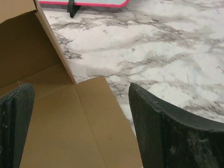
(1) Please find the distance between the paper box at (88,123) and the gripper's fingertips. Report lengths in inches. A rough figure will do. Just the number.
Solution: 7
